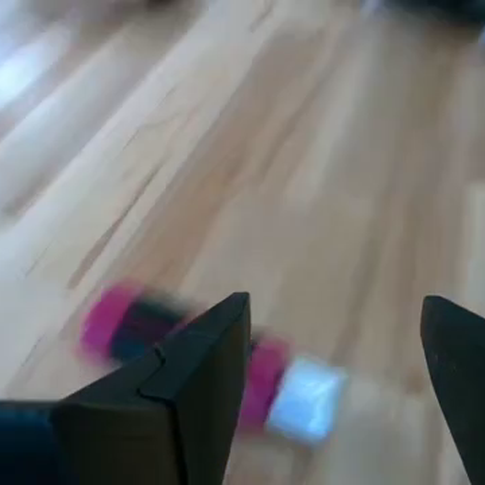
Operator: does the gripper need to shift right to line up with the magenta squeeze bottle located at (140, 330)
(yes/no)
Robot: No
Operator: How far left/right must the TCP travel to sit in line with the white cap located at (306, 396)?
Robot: Left 0.7 centimeters
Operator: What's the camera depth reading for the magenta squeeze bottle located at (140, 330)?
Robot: 17.3 centimeters
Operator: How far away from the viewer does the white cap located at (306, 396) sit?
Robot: 16.9 centimeters
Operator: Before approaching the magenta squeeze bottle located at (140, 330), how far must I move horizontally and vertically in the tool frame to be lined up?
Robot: Left 7.2 centimeters / down 3.5 centimeters
